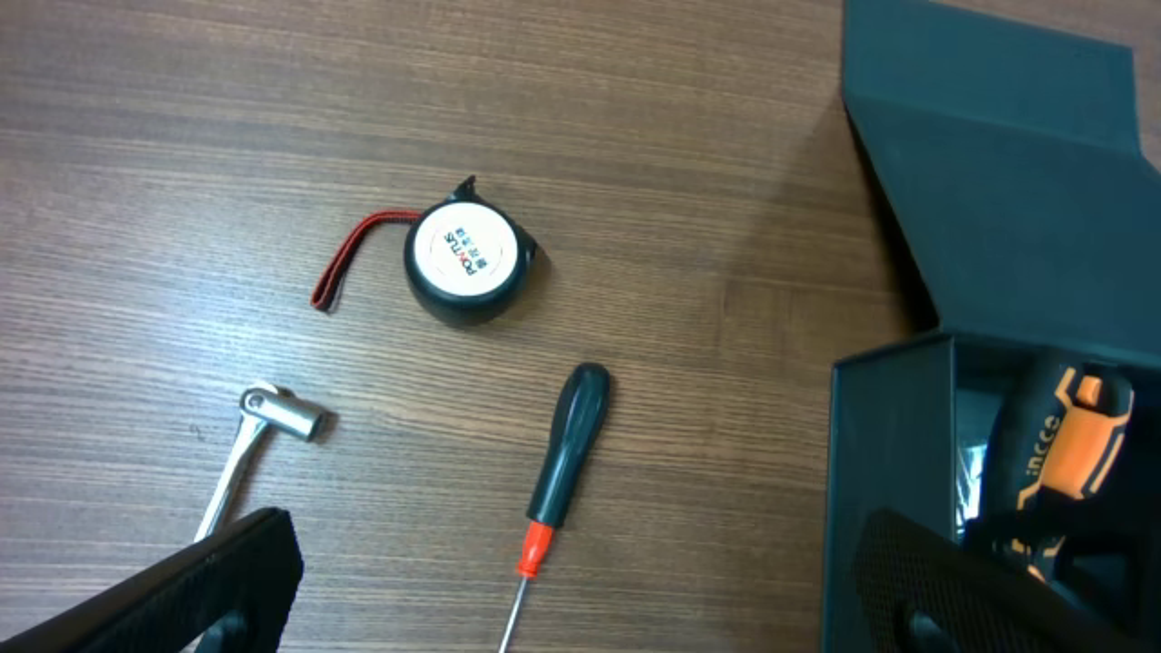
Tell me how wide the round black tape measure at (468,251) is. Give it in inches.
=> Approx. 2.1 inches
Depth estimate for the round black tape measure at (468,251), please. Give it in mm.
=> Approx. 256 millimetres
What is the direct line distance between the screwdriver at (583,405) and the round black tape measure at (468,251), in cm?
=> Approx. 8.5 centimetres
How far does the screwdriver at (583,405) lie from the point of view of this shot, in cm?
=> Approx. 26.8 centimetres
